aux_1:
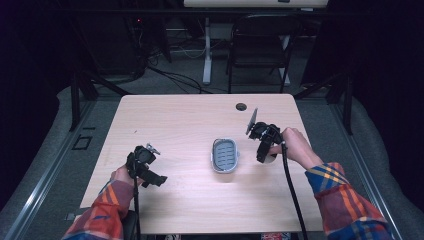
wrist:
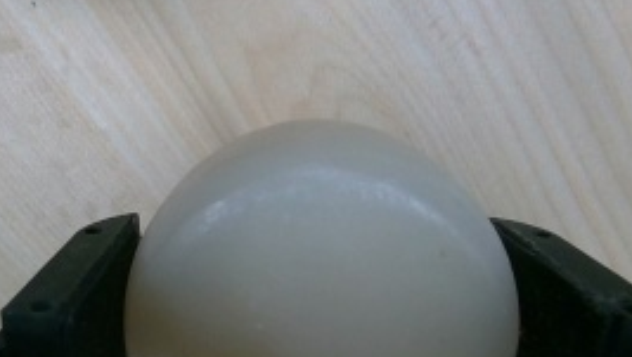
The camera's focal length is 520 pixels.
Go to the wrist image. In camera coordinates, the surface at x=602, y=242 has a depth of 0.198m.
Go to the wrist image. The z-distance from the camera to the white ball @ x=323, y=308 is 0.071m.
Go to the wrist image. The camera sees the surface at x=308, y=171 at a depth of 0.069m.
